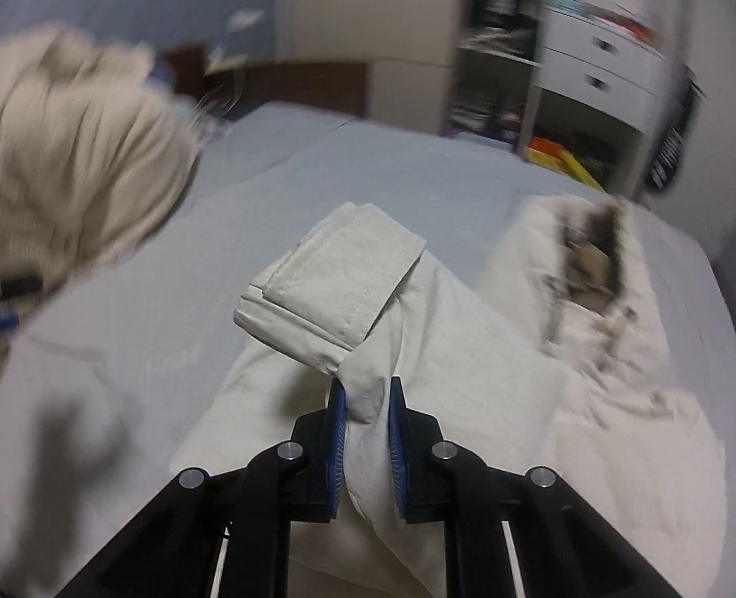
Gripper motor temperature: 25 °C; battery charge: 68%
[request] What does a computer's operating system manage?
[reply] Its hardware and programs
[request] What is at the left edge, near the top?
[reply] A bunched-up beige blanket or cloth
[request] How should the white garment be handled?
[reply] Grip it gently, without tugging
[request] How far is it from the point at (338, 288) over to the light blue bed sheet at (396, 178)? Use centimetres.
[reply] Roughly 56.0 cm.
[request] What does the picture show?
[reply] A black two-fingered gripper holds part of a white garment over a bed, with a beige blanket and white shelves with drawers behind.
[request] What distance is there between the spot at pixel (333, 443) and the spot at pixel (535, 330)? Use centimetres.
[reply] Roughly 27.5 cm.
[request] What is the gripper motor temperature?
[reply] 25 °C
